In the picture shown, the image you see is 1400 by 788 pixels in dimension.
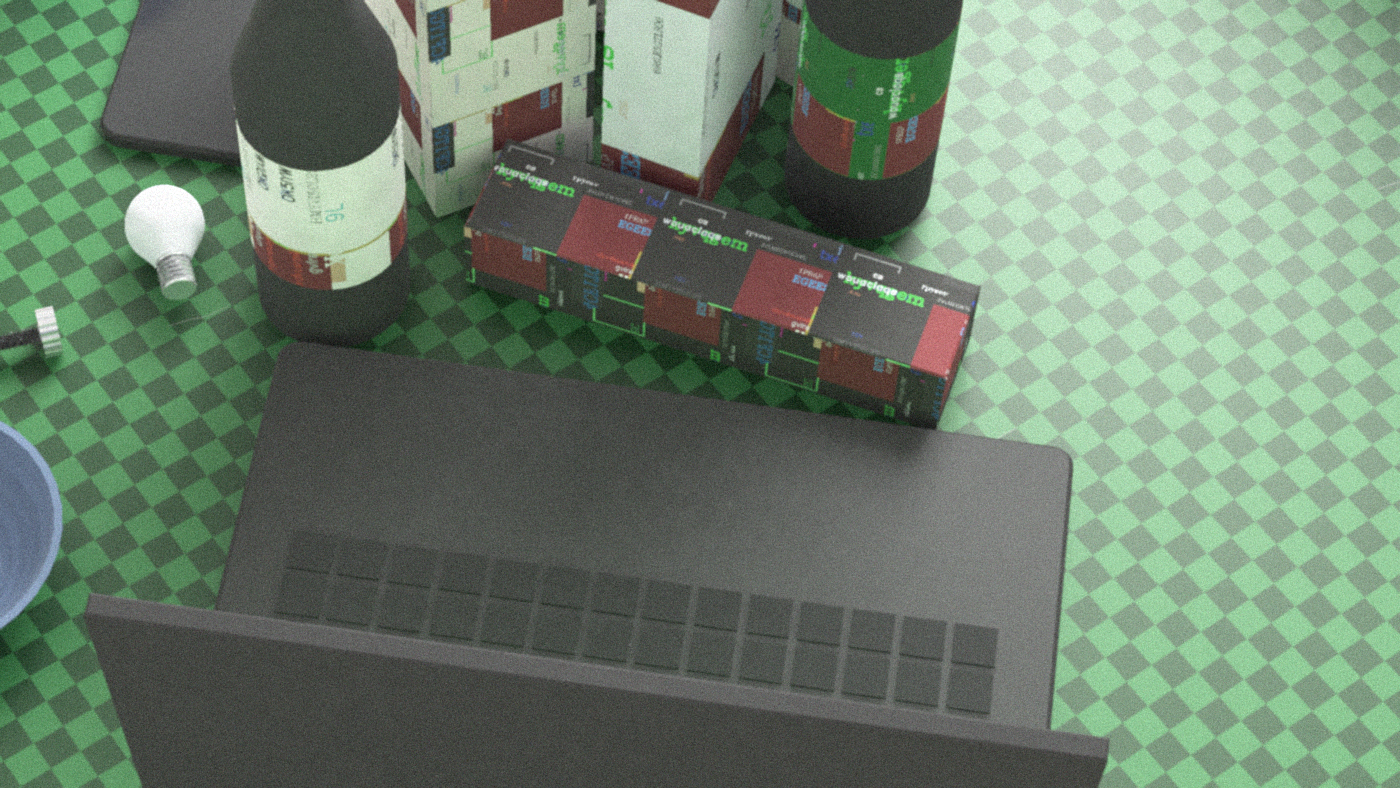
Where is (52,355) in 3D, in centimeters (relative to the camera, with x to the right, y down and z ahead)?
(-24.9, -1.5, 124.1)

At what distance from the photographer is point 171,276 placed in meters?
1.246

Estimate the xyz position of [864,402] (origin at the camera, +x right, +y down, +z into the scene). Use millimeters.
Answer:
(64, 3, 1247)

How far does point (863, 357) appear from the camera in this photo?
122.3 cm

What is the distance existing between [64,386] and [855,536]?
0.310 m

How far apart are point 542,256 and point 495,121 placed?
0.059 meters

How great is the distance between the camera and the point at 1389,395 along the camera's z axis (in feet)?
4.153

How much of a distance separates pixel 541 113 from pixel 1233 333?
0.942 ft

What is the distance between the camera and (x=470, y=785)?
1047 mm

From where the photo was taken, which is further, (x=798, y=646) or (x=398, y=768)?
(x=798, y=646)

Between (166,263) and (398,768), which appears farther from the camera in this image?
(166,263)

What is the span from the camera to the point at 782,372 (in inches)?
49.21

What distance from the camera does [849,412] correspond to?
4.103 feet

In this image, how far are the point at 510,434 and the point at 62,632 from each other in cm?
18.2

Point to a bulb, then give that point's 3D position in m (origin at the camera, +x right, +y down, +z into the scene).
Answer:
(167, 236), at (-0.206, -0.061, 1.251)

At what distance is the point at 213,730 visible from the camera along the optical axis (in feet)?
3.396

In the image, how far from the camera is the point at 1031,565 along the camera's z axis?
1203mm

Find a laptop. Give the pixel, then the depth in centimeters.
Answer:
(610, 581), 119.1 centimeters

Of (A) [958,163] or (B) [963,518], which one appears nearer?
(B) [963,518]
